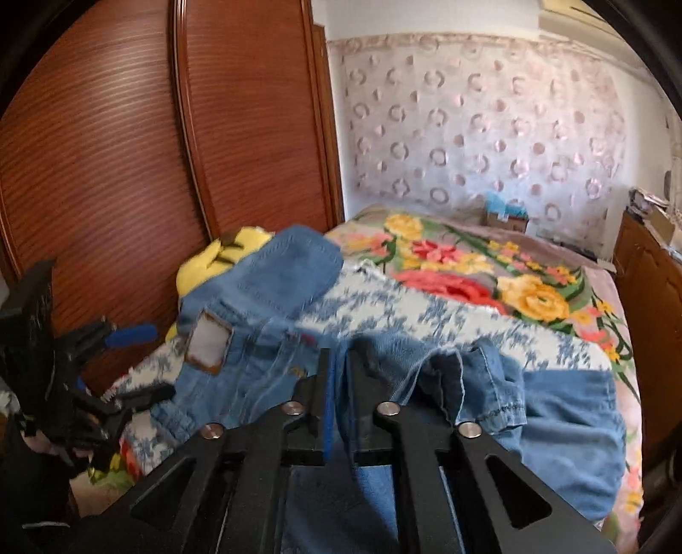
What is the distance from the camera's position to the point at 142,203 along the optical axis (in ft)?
2.396

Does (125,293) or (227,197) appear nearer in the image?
(125,293)

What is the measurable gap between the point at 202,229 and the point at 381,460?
1090 mm

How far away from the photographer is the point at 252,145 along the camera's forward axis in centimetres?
105.6

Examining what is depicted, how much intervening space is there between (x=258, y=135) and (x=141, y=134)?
1.812ft

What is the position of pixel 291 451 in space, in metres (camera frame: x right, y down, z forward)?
(-0.012, 0.043, 0.067)

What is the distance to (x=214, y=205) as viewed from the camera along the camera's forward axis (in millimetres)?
989

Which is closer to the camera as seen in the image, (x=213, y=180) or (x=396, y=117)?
(x=213, y=180)

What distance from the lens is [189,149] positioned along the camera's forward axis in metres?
0.806

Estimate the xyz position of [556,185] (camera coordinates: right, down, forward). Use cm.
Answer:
(144.3, -71.0, 129.4)

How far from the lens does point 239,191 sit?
108.3 centimetres

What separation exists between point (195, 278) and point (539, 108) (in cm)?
204.7

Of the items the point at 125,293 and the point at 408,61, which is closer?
the point at 125,293

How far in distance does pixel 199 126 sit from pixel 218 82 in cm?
21.3

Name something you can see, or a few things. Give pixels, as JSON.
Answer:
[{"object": "floral blanket", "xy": [469, 272]}]

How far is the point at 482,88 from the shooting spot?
1.210m

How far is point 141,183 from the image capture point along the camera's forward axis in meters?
0.702

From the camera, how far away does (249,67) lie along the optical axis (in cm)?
85.8
